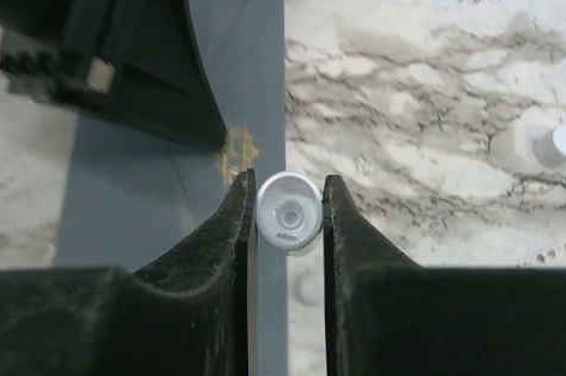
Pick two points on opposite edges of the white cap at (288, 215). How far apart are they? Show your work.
Actual size ≈ 2.0 cm
Edge pixels: (288, 173), (288, 250)
Size in pixels = 250 − 173 = 77 px
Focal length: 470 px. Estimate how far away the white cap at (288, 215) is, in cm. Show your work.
Distance = focal length × actual size ÷ size in pixels = 470 × 2.0 ÷ 77 = 12.2 cm
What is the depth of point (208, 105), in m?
0.23
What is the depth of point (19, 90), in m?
0.19
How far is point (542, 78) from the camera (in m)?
0.30
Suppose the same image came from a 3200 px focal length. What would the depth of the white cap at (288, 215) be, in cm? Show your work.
Distance = focal length × actual size ÷ size in pixels = 3200 × 2.0 ÷ 77 = 83.1 cm
